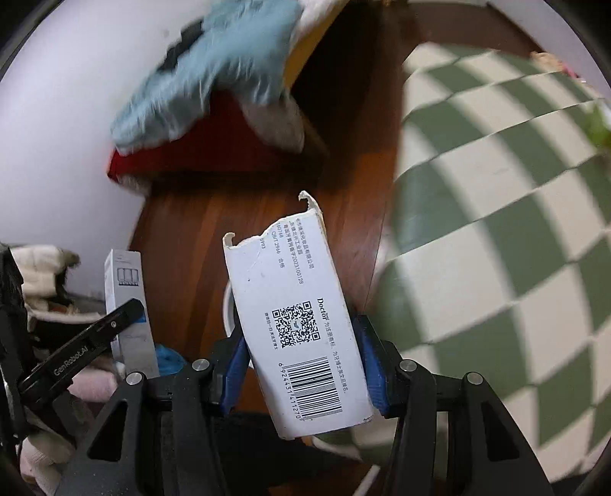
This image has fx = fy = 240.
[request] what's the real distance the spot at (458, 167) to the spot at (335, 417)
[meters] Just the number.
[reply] 0.220
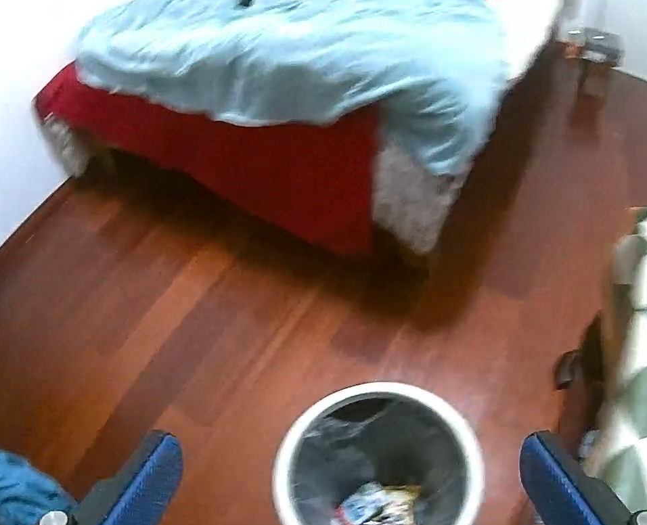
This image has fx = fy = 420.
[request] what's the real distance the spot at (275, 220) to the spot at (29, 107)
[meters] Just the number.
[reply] 1.151
